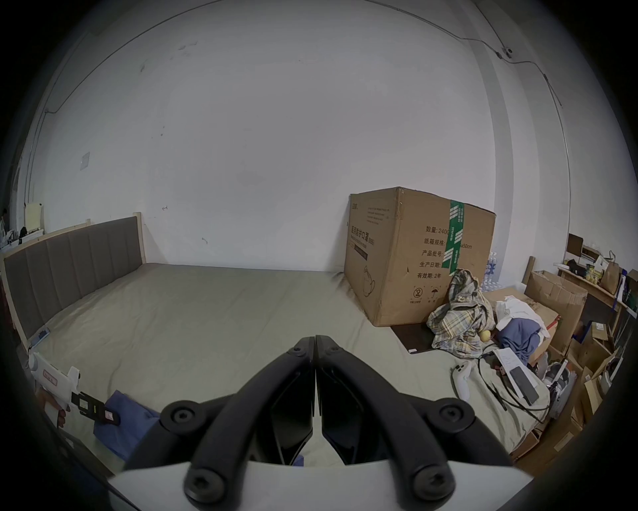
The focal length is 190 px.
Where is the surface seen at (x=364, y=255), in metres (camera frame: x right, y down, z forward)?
(0.204, -0.002, 0.838)

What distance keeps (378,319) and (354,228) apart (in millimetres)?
534

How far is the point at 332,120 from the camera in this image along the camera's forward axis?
965 millimetres

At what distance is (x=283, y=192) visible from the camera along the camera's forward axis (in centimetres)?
106.9

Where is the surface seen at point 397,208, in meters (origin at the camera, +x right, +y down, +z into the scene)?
(0.245, -0.150, 0.549)

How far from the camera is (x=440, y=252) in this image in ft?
1.948

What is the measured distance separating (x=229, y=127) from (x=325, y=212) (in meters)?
0.832

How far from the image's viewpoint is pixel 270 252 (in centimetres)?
116.0

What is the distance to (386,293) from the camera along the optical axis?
62.4 centimetres

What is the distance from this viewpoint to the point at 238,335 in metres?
0.539

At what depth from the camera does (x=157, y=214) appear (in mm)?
1003

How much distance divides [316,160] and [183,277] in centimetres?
103.7

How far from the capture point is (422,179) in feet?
3.630

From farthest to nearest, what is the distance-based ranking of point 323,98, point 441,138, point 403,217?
point 441,138 > point 323,98 > point 403,217

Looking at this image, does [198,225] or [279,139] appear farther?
[198,225]

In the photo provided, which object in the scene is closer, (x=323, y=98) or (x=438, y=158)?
(x=323, y=98)

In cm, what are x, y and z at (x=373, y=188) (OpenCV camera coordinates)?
(33.9, -42.7, 110.7)

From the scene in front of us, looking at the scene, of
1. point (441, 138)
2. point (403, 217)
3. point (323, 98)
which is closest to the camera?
point (403, 217)

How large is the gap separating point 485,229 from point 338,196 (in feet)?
2.690

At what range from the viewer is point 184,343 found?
1.462 ft

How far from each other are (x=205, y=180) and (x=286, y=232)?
0.632m

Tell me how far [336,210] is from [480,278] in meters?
0.881
